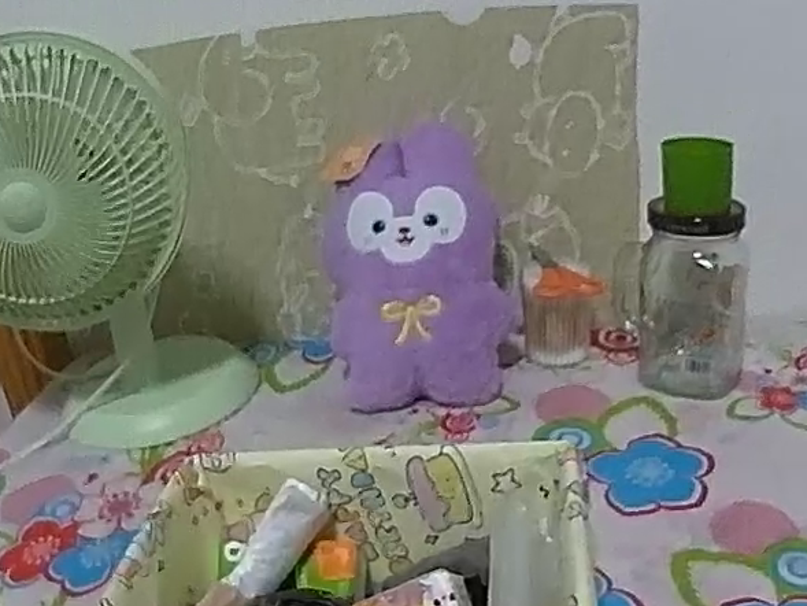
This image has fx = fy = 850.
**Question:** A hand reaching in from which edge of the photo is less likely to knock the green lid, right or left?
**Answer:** left

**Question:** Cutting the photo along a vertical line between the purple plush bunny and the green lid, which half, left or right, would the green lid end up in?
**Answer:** right

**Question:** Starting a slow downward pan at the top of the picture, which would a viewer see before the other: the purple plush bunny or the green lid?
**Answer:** the green lid

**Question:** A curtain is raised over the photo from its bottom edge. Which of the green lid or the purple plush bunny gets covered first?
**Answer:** the purple plush bunny

